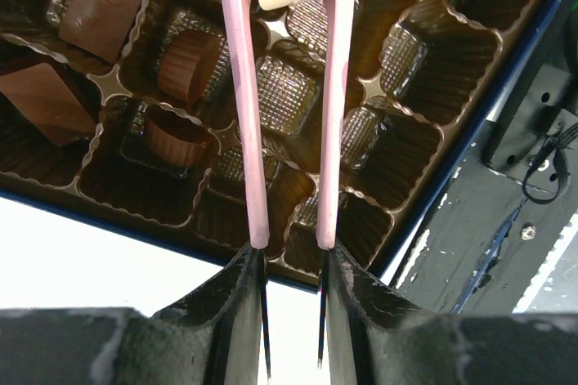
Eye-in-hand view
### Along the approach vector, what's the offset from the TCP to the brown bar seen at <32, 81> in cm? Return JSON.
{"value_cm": 3}

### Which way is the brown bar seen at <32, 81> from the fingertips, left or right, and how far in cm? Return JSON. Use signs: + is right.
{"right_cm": -10}

